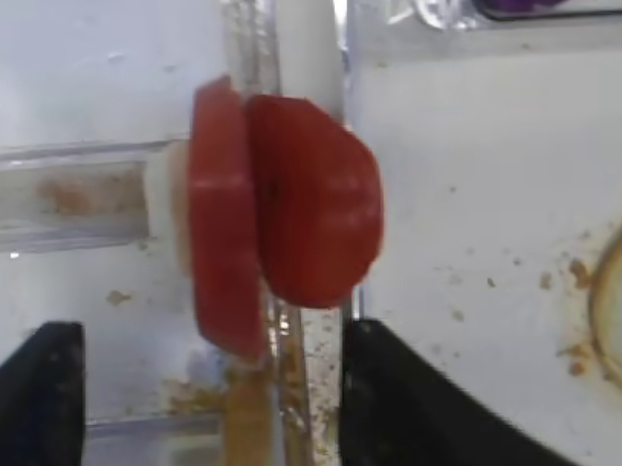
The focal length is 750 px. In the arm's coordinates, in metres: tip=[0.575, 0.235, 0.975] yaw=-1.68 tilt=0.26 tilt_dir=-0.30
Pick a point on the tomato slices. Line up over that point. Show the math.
Tomato slices: pixel (283, 214)
Where the gripper would land: (195, 272)
Offset right in the image ≈ 0.025 m
Offset up in the image ≈ 0.015 m
Image right, in the arm's axes = (cos(yaw), sin(yaw)) = (cos(-1.68), sin(-1.68)) = (-0.109, -0.994)
Image up, in the arm's axes = (-sin(yaw), cos(yaw)) = (0.994, -0.109)
Move = offset right * image right + offset up * image up = 0.025 * (-0.109, -0.994) + 0.015 * (0.994, -0.109) = (0.012, -0.026) m
New position = tip + move = (0.575, 0.235) + (0.012, -0.026) = (0.587, 0.209) m
Length of the move = sqrt(0.012^2 + (-0.026)^2) = 0.029 m
Lined up to begin with (within 0.02 m)? 0.029 >= 0.02, so no
